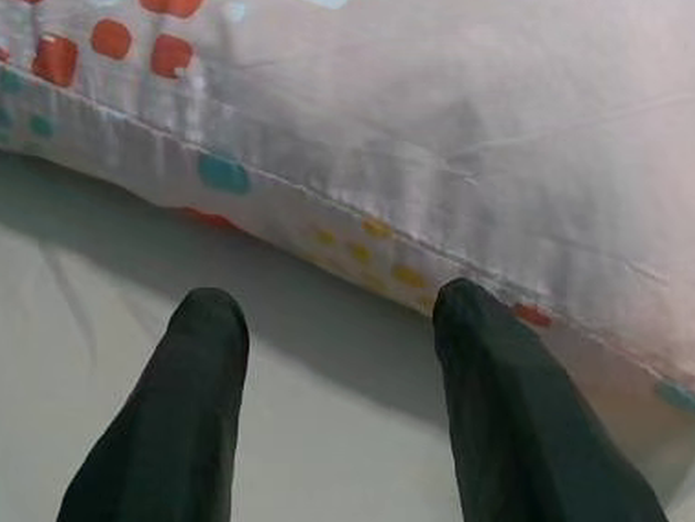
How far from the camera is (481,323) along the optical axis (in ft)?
0.30

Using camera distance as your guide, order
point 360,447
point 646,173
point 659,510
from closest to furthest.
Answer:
point 659,510 → point 646,173 → point 360,447

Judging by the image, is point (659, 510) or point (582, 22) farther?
point (582, 22)

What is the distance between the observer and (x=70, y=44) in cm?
37.6

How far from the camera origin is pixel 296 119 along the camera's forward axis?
1.114ft

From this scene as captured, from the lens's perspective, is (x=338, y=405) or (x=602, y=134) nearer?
(x=602, y=134)

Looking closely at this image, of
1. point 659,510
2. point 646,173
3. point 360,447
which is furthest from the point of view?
point 360,447

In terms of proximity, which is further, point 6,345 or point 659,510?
point 6,345

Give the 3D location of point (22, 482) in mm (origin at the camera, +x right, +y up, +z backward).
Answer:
(-169, -116, -381)

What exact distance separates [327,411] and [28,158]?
264 mm

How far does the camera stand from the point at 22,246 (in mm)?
453

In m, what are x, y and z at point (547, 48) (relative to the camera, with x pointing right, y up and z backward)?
(0.086, 0.093, -0.333)

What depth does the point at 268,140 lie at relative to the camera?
0.35 metres

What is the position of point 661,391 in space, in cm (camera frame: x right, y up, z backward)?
(12.7, -5.3, -32.4)

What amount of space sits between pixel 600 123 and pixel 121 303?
0.28m

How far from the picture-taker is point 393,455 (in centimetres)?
39.3

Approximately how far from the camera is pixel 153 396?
2.99 inches

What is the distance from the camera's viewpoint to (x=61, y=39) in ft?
1.24

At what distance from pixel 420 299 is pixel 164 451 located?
0.29 metres

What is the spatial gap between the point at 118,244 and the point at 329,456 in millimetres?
183

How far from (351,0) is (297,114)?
0.201 ft

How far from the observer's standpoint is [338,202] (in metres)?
0.35
